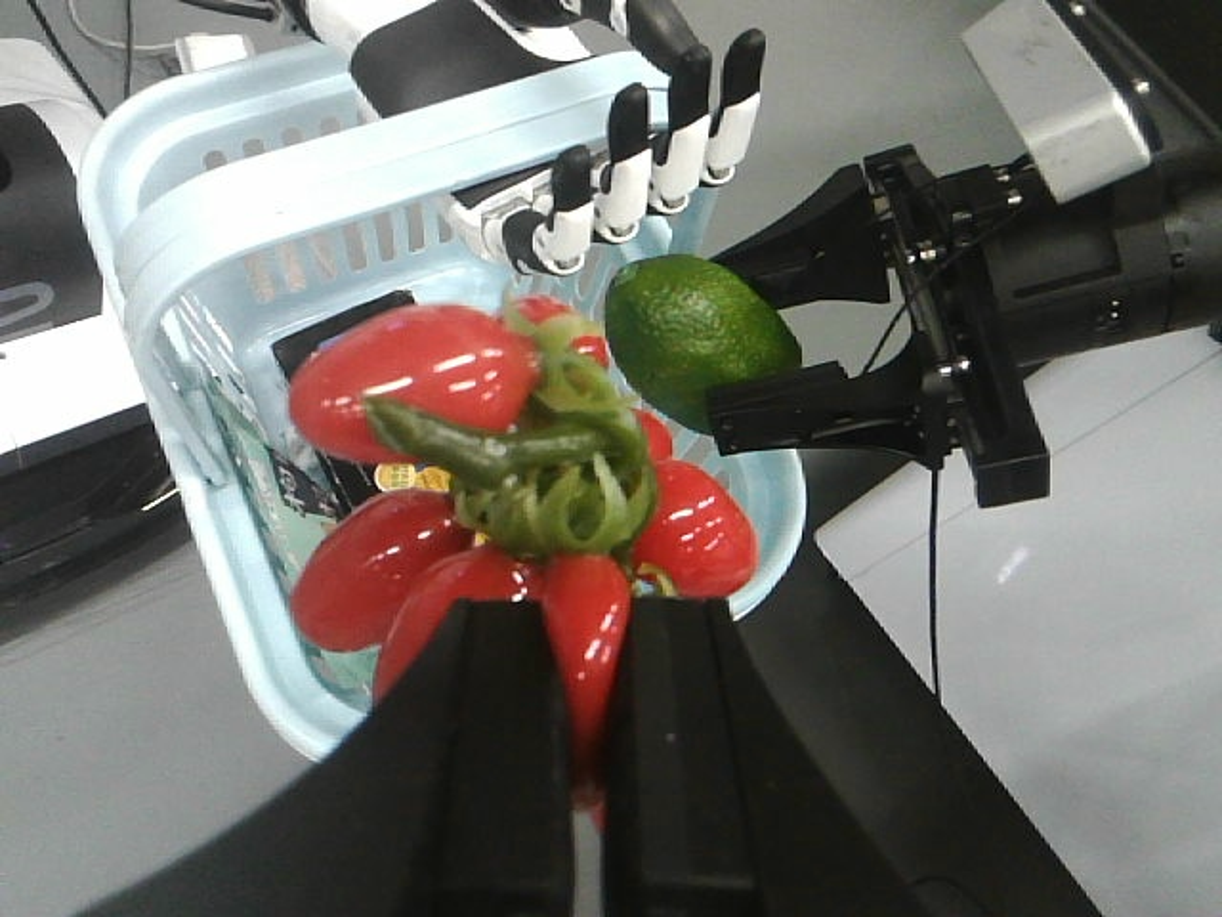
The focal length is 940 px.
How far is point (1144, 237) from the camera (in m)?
0.260
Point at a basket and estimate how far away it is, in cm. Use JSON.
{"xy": [249, 209], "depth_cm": 27.8}
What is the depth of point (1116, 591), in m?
0.761
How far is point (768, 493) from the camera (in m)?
0.430
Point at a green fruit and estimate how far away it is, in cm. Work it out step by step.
Location: (690, 329)
Edges: (639, 260), (728, 382)
Size in pixels = √((728 - 639)² + (382 - 260)²) = 151 px
True size ≈ 5.7 cm
Distance = focal length · true size / size in pixels = 940 · 5.7 / 151 = 35.5 cm
